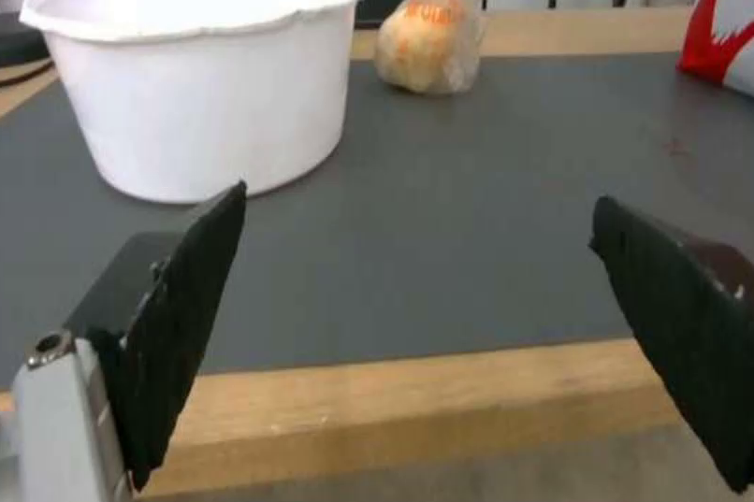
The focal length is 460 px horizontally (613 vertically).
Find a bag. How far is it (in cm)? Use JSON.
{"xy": [428, 42], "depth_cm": 41.8}
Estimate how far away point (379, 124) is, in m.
0.40
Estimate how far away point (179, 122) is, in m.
0.27
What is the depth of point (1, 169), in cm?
33.2
